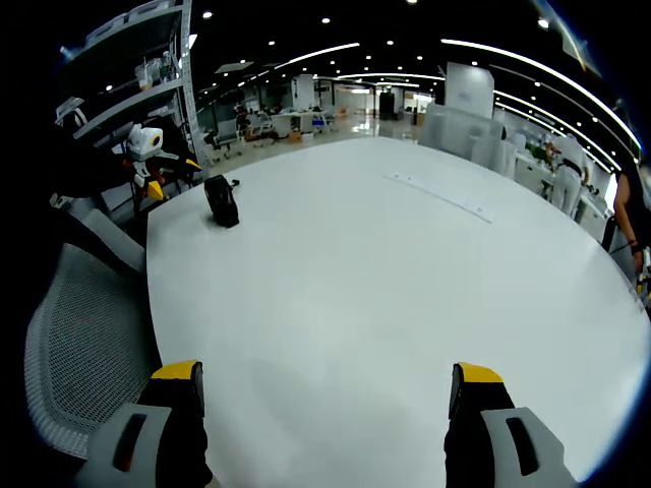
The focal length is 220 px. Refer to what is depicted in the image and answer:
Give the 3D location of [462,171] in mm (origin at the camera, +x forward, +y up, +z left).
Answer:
(591, 303, -461)

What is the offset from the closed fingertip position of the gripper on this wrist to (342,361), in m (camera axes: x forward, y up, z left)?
(0.063, -0.035, -0.010)

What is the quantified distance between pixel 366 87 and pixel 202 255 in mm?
6785

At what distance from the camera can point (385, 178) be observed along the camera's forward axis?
0.499m

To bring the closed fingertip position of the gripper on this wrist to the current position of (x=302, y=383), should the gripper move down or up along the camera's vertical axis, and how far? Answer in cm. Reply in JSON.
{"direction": "down", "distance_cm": 5.1}

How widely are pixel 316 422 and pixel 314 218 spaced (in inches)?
12.02

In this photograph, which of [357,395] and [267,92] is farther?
[267,92]

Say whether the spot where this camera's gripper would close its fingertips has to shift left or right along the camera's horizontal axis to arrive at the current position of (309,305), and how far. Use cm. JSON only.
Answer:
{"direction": "left", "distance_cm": 2.4}

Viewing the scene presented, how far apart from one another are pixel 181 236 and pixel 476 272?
1.713ft

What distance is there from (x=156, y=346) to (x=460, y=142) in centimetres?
134.2

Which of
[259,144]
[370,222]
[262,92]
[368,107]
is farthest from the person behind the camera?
[368,107]

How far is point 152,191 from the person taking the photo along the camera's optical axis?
0.913 feet

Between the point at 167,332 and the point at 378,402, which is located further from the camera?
the point at 167,332

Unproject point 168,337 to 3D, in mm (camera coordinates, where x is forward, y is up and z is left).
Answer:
(199, -96, 196)

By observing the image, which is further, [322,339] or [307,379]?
[322,339]

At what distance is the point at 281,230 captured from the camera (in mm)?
344

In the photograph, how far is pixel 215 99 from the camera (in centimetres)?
385.6

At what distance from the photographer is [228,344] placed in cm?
20.0

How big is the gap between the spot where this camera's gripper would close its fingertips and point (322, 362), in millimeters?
72

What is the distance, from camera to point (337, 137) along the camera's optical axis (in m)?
3.862

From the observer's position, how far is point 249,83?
409.7 cm

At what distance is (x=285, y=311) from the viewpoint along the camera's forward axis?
0.232 metres

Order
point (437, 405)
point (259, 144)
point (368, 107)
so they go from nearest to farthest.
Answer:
point (437, 405) → point (259, 144) → point (368, 107)

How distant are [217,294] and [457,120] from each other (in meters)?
1.274

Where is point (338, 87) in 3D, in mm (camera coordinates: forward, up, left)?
(4664, 4848, -291)

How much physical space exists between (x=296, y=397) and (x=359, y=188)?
41.2 centimetres

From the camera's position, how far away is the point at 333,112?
4.455m
